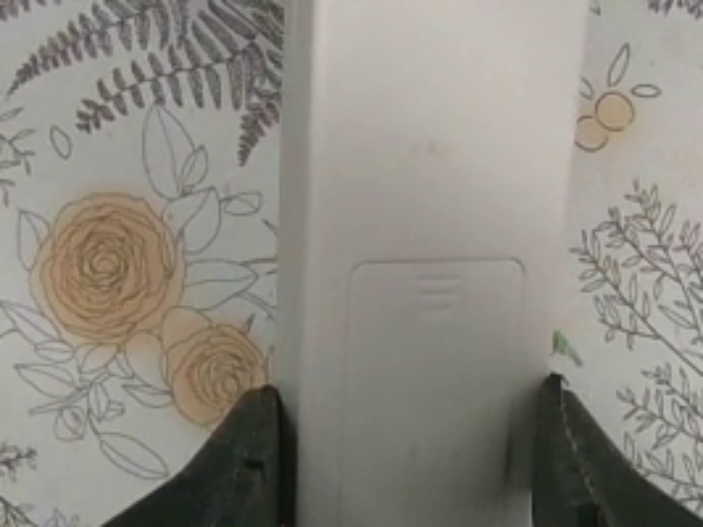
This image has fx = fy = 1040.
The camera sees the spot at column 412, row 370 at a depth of 133mm.
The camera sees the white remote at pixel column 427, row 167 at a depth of 126mm.
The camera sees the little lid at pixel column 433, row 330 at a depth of 132mm.
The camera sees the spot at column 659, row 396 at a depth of 242mm.
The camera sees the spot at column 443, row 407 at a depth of 136mm.
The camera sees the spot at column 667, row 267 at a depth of 243mm.
